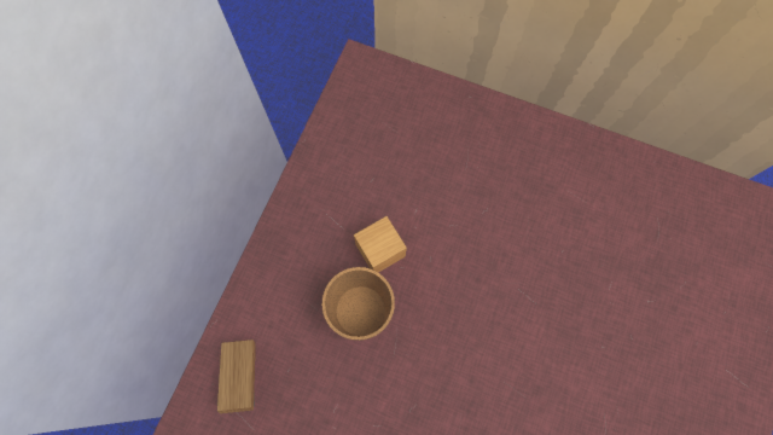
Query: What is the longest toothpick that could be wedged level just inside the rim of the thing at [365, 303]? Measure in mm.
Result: 97 millimeters.
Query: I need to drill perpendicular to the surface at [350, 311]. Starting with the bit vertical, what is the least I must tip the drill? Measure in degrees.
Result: 0°.
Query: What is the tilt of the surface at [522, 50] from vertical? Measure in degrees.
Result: 0°.
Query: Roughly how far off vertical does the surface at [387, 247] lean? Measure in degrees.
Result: 90°.
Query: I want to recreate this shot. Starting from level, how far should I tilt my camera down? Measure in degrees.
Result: 73°.
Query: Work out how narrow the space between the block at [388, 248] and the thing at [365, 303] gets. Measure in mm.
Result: 11 millimeters.
